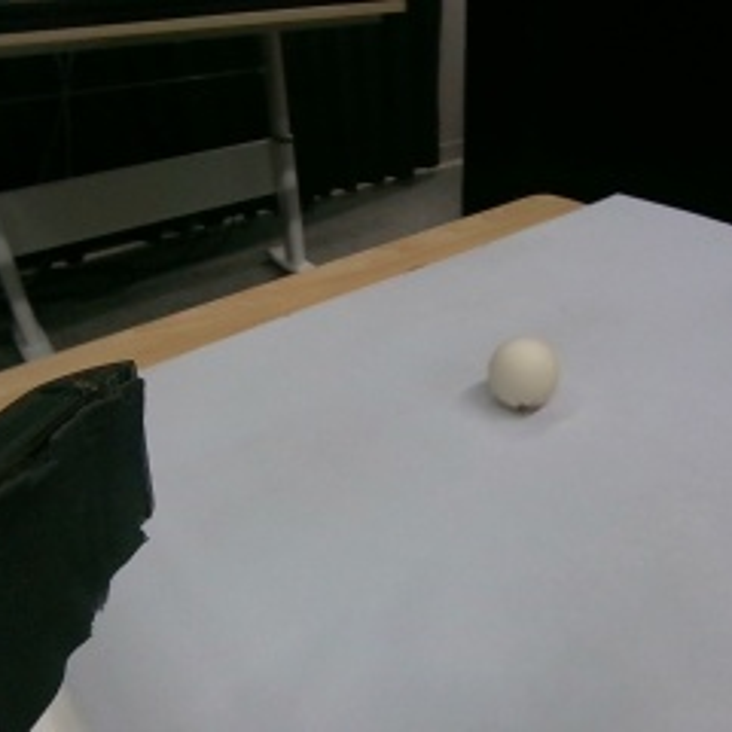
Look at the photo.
Grasp planning: width of the white ping-pong ball at (523, 364)? 3.6cm
The white ping-pong ball at (523, 364) is how far from the camera? 35.7cm
